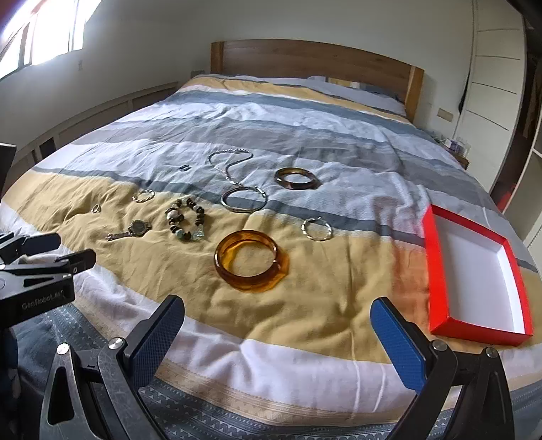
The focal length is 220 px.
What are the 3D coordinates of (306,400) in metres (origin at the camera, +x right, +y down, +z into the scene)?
(0.026, 0.135, 0.123)

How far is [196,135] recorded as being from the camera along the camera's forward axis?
0.54 m

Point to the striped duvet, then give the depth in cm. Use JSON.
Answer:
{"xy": [308, 305], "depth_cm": 19.7}

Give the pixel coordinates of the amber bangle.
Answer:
(251, 261)

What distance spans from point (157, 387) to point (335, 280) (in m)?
0.20

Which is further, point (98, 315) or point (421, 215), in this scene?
point (421, 215)

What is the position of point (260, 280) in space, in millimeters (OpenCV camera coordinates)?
(-11, 61, 217)

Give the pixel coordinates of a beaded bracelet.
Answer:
(184, 216)

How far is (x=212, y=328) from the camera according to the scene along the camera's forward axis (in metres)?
0.17

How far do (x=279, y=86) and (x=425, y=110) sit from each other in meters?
1.30

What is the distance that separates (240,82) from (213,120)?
0.94m

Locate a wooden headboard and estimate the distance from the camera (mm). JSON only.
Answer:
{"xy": [308, 63], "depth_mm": 1462}

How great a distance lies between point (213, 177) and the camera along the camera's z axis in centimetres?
37.0

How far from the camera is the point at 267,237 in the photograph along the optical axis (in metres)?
0.26

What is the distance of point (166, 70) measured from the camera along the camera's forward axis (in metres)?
1.62

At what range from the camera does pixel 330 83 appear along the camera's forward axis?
135.0 centimetres

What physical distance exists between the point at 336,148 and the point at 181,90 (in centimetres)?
138.0

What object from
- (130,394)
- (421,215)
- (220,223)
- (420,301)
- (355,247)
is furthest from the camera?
(421,215)

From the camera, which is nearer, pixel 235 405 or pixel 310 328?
pixel 235 405

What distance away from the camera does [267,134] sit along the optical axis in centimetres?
56.9

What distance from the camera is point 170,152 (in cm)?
44.7

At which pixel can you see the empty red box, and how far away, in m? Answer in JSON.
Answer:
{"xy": [437, 273], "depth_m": 0.199}
